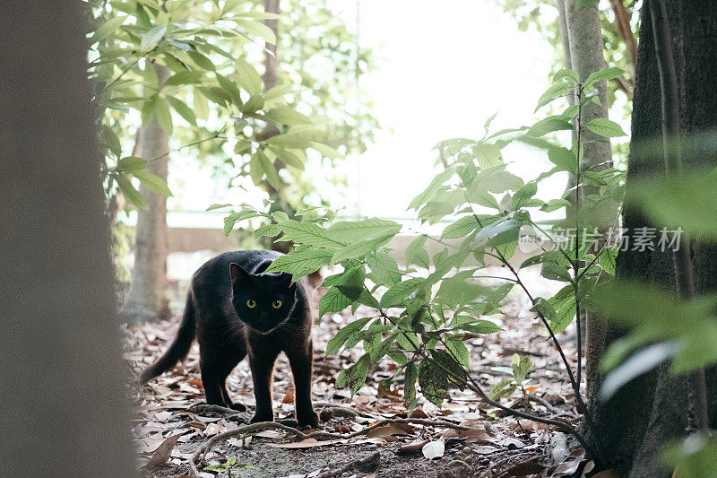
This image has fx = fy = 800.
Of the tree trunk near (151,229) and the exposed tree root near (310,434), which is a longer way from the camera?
The tree trunk.
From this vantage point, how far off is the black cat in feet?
~4.5 feet.
